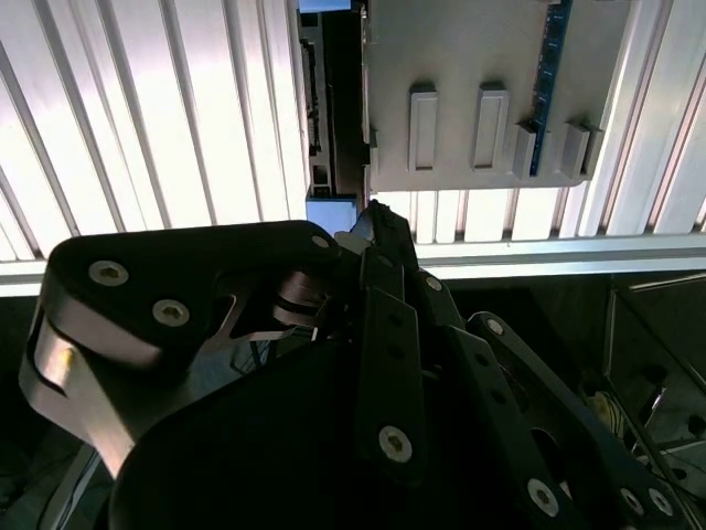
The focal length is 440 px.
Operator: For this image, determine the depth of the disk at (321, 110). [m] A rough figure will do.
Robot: 0.16 metres
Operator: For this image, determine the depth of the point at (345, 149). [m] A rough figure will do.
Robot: 0.17 metres
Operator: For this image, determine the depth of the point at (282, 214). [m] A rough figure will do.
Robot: 0.35 metres
